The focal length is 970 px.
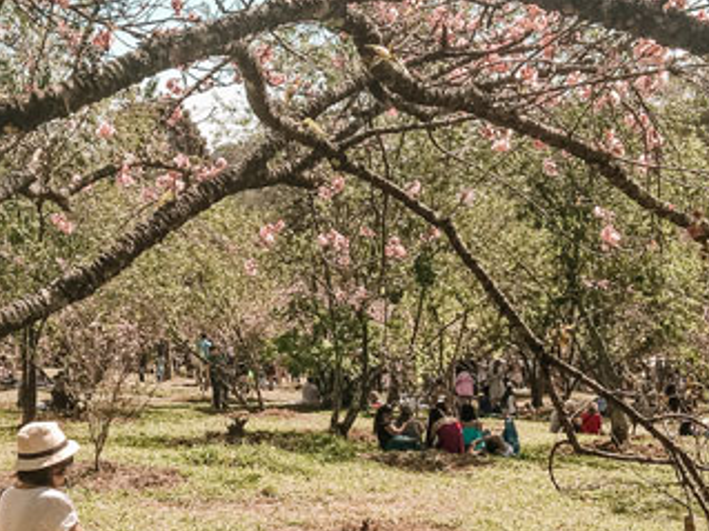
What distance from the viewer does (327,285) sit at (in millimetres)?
18169

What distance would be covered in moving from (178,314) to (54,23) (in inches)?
813

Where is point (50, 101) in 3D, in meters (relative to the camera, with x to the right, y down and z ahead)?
(-0.83, -0.45, 2.58)

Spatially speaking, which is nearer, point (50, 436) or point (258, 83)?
point (258, 83)

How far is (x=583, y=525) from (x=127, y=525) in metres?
5.14

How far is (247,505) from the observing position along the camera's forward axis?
11.6 metres

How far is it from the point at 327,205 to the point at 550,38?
14089 millimetres

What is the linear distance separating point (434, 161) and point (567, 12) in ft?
45.7

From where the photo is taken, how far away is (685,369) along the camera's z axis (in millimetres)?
20729

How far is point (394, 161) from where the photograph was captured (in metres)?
16.3

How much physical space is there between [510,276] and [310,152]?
14.4 m

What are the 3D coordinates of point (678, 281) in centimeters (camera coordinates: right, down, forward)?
(555, 28, 1820)

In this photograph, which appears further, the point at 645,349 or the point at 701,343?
the point at 701,343

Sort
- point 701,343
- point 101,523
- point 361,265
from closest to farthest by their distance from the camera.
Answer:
point 101,523 < point 361,265 < point 701,343

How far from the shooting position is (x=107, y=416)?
13.4 metres

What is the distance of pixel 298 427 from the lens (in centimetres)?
2050

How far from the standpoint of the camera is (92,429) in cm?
1340

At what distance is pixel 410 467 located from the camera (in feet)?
50.4

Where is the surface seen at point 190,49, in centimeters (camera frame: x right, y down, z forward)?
(-49, -64, 287)

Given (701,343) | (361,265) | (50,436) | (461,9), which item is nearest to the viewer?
(50,436)

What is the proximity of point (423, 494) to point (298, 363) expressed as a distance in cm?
701

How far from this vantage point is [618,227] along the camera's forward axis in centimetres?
1646

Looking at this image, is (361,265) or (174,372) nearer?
(361,265)
